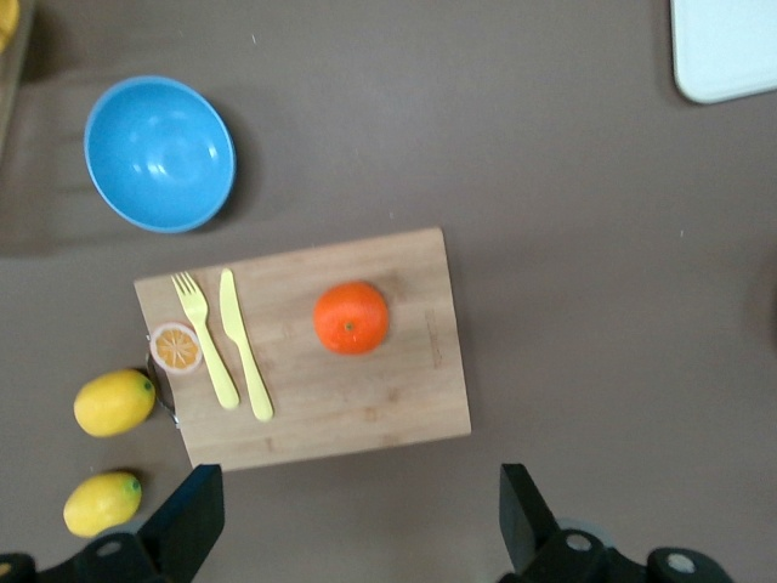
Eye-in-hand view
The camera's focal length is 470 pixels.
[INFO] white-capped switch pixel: white-capped switch not found
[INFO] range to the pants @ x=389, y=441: no pants visible
